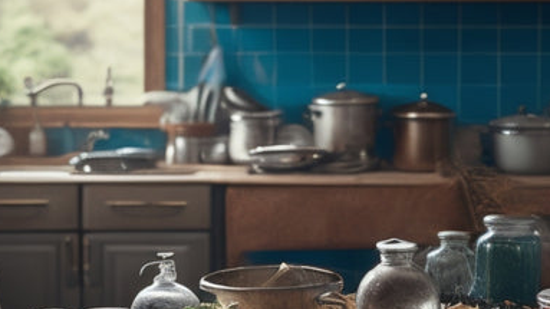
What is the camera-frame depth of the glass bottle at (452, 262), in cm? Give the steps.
Opposite edges: (449, 230), (449, 302)
Real size across the line of sight: about 14.3 cm
Size in the image = 302 - 230 = 72 px
Focal length: about 1210 px
Depth = focal length * real size / size in the image = 1210 * 14.3 / 72 = 240.3 cm
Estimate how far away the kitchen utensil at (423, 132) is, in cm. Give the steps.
Opposite edges: (423, 92), (423, 172)
Real size across the line of sight: about 31.4 cm
Size in the image = 172 - 92 = 80 px
Depth = focal length * real size / size in the image = 1210 * 31.4 / 80 = 474.9 cm
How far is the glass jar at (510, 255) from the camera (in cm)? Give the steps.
Opposite edges: (500, 215), (500, 304)
Real size across the line of sight: about 17.5 cm
Size in the image = 304 - 215 = 89 px
Depth = focal length * real size / size in the image = 1210 * 17.5 / 89 = 237.9 cm
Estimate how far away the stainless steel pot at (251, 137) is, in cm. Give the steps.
Opposite edges: (241, 110), (241, 164)
Real size across the line of sight: about 21.4 cm
Size in the image = 164 - 110 = 54 px
Depth = focal length * real size / size in the image = 1210 * 21.4 / 54 = 479.5 cm
